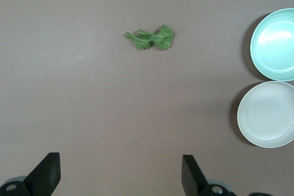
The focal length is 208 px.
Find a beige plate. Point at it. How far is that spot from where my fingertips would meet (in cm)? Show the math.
Where the fingertips would meet: at (121, 164), depth ≈ 16.4 cm
Beige plate: at (271, 114), depth ≈ 61.0 cm
Ahead = object depth - fingertip depth = 61.0 - 16.4 = 44.6 cm
Right of the fingertips ≈ 41.5 cm
Down from the fingertips ≈ 2.1 cm
Total distance = √(ahead² + right² + down²) = √(44.6² + 41.5² + 2.1²) = 61.0 cm
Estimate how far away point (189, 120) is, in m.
0.629
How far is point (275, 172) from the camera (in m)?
0.638
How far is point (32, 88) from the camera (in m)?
0.636
